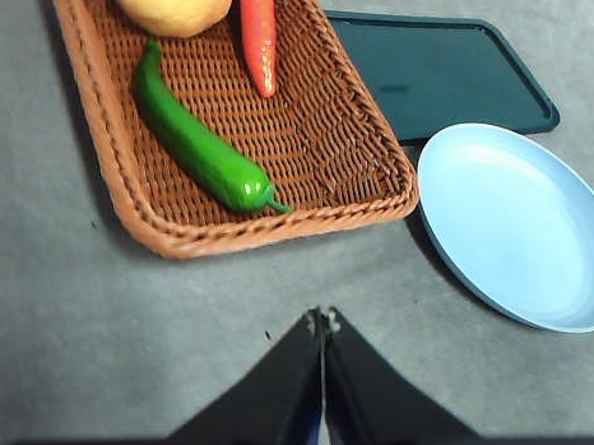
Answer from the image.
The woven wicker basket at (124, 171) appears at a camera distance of 0.308 metres.
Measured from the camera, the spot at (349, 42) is 0.548 metres away.
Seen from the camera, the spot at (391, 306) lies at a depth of 0.397 metres.
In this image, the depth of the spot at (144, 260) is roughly 0.353 metres.
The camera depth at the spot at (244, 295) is 0.363 metres.
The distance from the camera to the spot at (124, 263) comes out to 0.349 metres.
